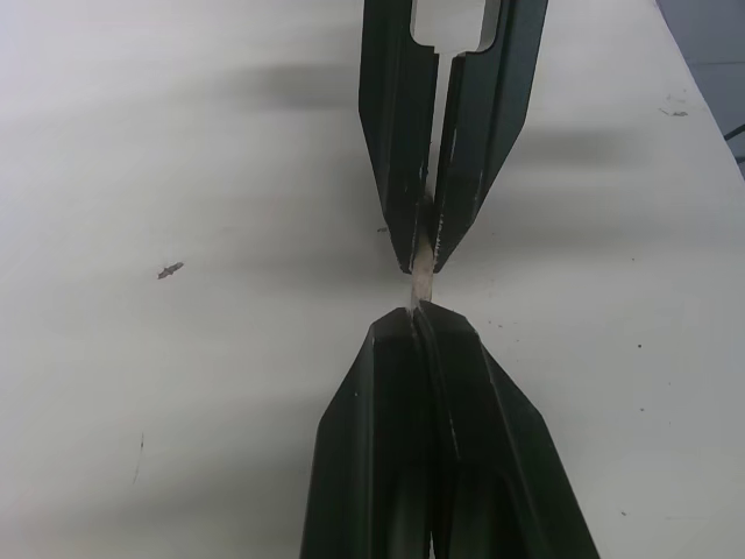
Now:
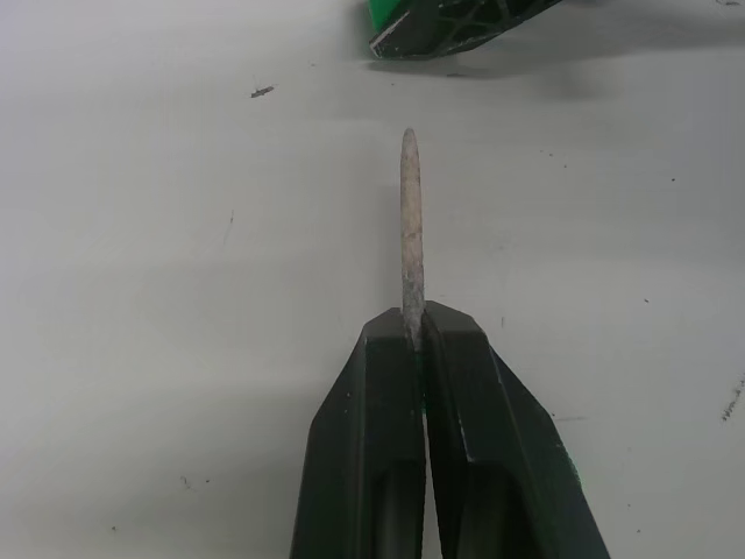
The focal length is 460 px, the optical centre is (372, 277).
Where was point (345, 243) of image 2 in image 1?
[276, 464]
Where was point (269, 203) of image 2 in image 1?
[187, 413]
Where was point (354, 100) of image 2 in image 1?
[277, 267]
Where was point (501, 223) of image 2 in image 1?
hidden
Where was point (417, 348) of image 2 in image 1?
on the gripper
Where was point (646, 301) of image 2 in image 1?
[626, 504]
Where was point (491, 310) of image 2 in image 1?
hidden
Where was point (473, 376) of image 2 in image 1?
on the gripper
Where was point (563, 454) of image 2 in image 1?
on the gripper
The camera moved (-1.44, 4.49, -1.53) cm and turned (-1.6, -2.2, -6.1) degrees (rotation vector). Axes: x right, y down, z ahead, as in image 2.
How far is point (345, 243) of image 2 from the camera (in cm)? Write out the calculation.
In image 1: (276, 464)
Lens distortion: small
Without the rotation = (276, 464) rotated by (1.6, 2.2, 6.1) degrees = (277, 438)
Shift in y = 438 - 243 = 195 px
Pixels from centre = 438 - 277 = 161 px
Depth = (focal length × move down - pixels from centre × move ahead) / shift = (460 × 4.49 - 161 × (-1.53)) / 195 = (2065.4 - (-246.33)) / 195 = 2311.73 / 195 = 11.9 cm
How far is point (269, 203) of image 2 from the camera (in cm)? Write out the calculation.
In image 1: (187, 413)
Lens distortion: small
Without the rotation = (187, 413) rotated by (1.6, 2.2, 6.1) degrees = (196, 378)
Shift in y = 378 - 203 = 175 px
Pixels from centre = 378 - 277 = 101 px
Depth = (focal length × move down - pixels from centre × move ahead) / shift = (460 × 4.49 - 101 × (-1.53)) / 175 = (2065.4 - (-154.53)) / 175 = 2219.93 / 175 = 12.7 cm
